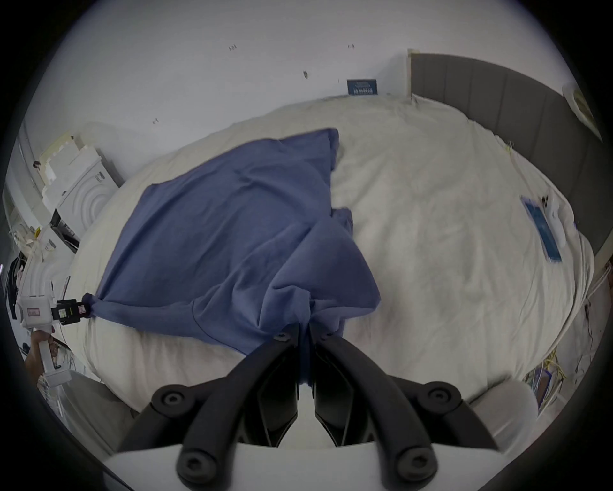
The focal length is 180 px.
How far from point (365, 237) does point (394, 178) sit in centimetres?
13.4

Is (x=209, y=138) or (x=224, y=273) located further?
(x=209, y=138)

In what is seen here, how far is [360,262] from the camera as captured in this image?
165mm

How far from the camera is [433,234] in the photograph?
0.193 meters

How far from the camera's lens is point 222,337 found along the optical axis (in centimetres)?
15.9

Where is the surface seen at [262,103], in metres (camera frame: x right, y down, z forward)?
(-0.251, -0.800, 0.799)

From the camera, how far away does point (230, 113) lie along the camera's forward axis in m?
0.813

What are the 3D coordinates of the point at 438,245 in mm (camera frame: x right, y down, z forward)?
(160, -1, 184)

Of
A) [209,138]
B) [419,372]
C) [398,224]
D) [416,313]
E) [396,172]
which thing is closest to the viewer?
[419,372]

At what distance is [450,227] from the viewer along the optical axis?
0.633ft

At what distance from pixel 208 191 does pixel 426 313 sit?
0.403 m

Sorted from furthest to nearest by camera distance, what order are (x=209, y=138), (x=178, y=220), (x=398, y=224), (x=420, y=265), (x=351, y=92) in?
(x=351, y=92) → (x=209, y=138) → (x=178, y=220) → (x=398, y=224) → (x=420, y=265)

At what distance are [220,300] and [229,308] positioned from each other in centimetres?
1.4

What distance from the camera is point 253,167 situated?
0.309 m

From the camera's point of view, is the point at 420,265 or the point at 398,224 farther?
the point at 398,224

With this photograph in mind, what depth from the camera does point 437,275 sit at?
164 mm

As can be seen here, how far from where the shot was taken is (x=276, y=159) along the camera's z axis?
0.312 metres

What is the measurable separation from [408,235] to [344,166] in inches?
6.83

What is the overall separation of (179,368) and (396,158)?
479mm

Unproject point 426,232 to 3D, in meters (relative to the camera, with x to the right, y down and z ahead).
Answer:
(0.150, -0.017, 0.197)

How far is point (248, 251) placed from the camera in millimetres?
220

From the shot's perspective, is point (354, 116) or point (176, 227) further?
point (354, 116)

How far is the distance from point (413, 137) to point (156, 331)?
0.618 metres
